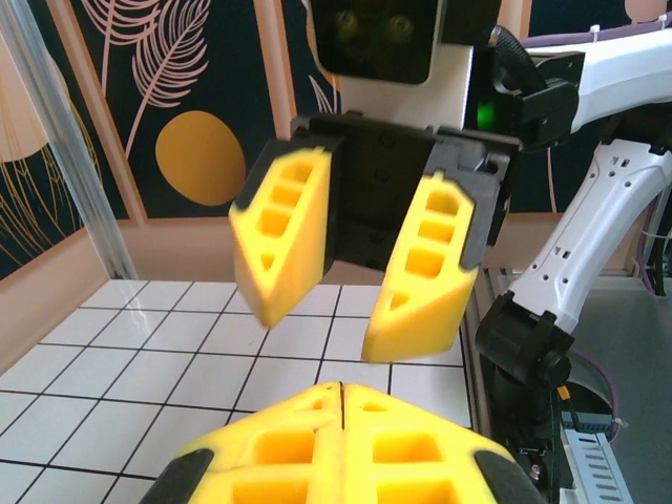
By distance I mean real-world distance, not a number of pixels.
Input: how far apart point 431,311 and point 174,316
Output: 694 millimetres.
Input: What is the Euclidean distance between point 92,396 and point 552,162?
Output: 778 millimetres.
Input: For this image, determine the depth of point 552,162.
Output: 657 millimetres.
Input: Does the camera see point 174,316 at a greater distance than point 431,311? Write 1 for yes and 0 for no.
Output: 1
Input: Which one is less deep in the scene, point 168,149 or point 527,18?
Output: Point 527,18.
